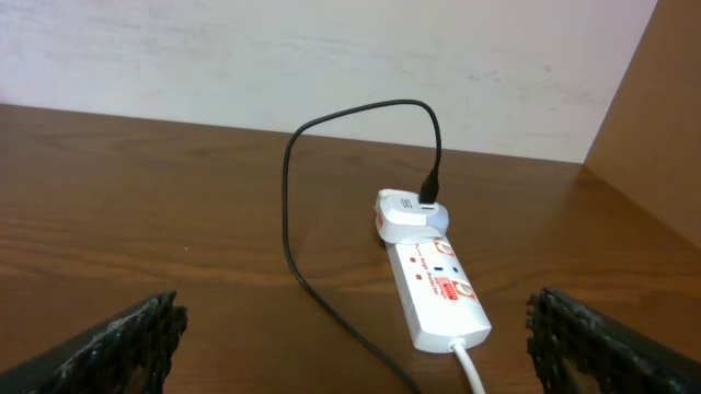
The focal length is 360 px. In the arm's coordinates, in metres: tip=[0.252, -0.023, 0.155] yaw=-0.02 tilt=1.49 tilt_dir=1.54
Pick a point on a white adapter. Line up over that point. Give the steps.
White adapter: at (410, 222)
Going straight down, the gripper lands: below the image
Error right in the image ≈ 0.075 m
Error up in the image ≈ 0.231 m
Image right, in the arm's axes = (cos(yaw), sin(yaw)) = (cos(-0.02), sin(-0.02)) = (1.000, -0.020)
Image up, in the arm's axes = (-sin(yaw), cos(yaw)) = (0.020, 1.000)
Move = error right · image right + error up · image up = 0.075 · (1.000, -0.020) + 0.231 · (0.020, 1.000) = (0.080, 0.230) m
Goal = tip + move = (0.252, -0.023) + (0.080, 0.230) = (0.332, 0.207) m
Distance to move = √(0.080² + 0.230²) = 0.244 m
Lined up to begin with (within 0.02 m)? 0.244 ≥ 0.02, so no
